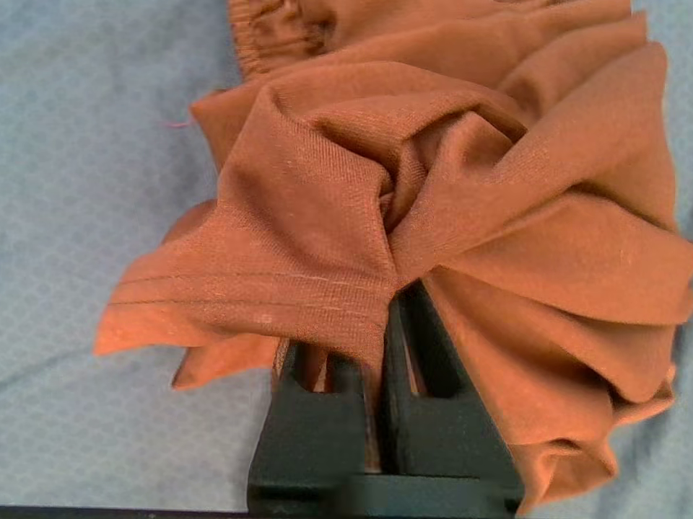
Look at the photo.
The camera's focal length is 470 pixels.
Question: Judge whether the spot at pixel (x=204, y=409) lies more than 200 mm away from the camera. Yes or no?
Answer: Yes.

Question: From the camera, how far is the spot at pixel (x=152, y=467)? Roughly is fine. Use a full sentence.
Answer: From the lens, the spot at pixel (x=152, y=467) is about 244 mm away.

Question: Roughly how far is the spot at pixel (x=42, y=166) from the spot at pixel (x=193, y=201) in the actual scene? Roughly is fine. Use a full sentence.
Answer: Measured point to point, the spot at pixel (x=42, y=166) and the spot at pixel (x=193, y=201) are 70 mm apart.

Question: Based on this photo, what's the distance between the spot at pixel (x=12, y=326) and the spot at pixel (x=17, y=346)? Roughly is fine. Use a full sentence.
Answer: Taking depth into account, the spot at pixel (x=12, y=326) and the spot at pixel (x=17, y=346) are 10 mm apart.

Question: What's the range from the camera to the spot at pixel (x=12, y=326)? Roughly is fine. Use a full sentence.
Answer: As far as I can tell, the spot at pixel (x=12, y=326) is 216 mm from the camera.

Question: Looking at this photo, what's the depth of the spot at pixel (x=193, y=201)? Roughly is fine. Use a full sentence.
Answer: In camera coordinates, the spot at pixel (x=193, y=201) has a depth of 228 mm.

Question: What is the depth value of the spot at pixel (x=17, y=346)? Roughly is fine. Use a full sentence.
Answer: In this image, the depth of the spot at pixel (x=17, y=346) is roughly 219 mm.

